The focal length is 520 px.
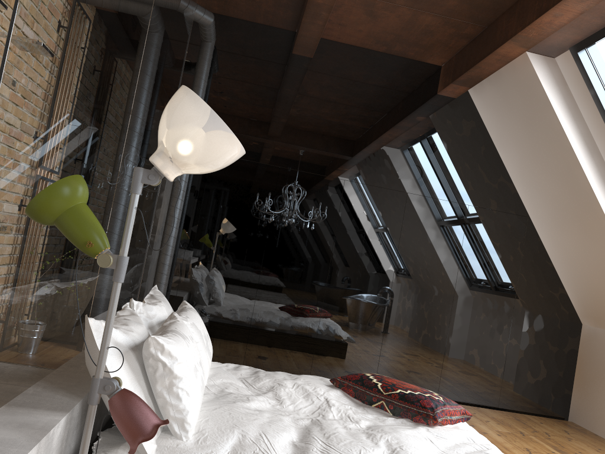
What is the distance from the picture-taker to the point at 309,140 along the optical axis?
521 cm

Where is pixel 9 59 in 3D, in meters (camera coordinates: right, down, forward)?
(-0.76, -0.43, 1.35)

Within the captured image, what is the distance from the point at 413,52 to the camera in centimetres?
521

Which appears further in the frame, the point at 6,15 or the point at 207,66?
the point at 207,66

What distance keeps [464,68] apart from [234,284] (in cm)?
294

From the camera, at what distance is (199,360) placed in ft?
7.85

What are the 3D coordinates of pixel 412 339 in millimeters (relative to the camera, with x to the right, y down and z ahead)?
(1109, 1132, 5271)

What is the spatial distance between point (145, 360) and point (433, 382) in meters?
3.95

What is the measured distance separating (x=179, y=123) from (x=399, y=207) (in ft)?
13.5

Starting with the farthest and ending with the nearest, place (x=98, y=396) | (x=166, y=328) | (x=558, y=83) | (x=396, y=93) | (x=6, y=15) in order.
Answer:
(x=396, y=93) → (x=558, y=83) → (x=6, y=15) → (x=166, y=328) → (x=98, y=396)

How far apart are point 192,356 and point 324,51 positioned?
12.7 feet

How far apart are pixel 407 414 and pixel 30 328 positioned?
1962 mm

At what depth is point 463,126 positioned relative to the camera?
17.8 feet

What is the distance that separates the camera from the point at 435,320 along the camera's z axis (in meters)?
5.31

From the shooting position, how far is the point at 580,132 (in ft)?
14.4

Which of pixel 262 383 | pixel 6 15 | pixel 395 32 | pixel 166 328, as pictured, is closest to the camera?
pixel 166 328

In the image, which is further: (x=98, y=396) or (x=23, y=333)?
(x=23, y=333)

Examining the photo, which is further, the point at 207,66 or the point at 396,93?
the point at 396,93

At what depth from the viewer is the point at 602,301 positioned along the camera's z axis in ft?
16.4

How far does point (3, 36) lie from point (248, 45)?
2.57 meters

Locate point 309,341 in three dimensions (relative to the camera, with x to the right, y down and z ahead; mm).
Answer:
(72, 1126, 5135)

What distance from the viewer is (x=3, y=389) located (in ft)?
5.66

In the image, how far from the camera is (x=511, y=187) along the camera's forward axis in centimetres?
547
